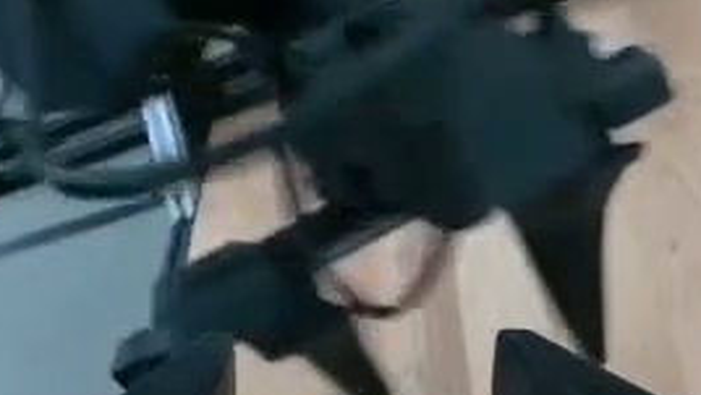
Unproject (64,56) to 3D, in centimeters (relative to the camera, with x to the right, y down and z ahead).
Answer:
(-6.8, -3.3, 19.4)

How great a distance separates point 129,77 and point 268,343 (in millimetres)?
92

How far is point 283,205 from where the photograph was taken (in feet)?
1.906

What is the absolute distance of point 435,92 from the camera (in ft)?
0.689

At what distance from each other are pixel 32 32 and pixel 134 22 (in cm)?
3.0

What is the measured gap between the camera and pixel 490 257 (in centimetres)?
47.5

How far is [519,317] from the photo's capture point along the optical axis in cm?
43.8

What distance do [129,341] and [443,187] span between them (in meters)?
0.379

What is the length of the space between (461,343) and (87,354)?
157.7 cm

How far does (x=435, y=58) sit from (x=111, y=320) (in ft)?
5.961

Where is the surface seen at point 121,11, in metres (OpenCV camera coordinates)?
(-0.051, -0.041, 0.183)

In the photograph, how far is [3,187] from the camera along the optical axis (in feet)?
2.456

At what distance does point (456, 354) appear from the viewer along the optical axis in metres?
0.437

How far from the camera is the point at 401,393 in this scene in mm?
432

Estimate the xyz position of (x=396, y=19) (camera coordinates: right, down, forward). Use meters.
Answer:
(0.012, -0.048, 0.230)

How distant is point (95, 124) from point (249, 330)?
0.544m

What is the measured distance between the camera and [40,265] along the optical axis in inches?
86.52

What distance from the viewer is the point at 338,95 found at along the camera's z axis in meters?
0.230
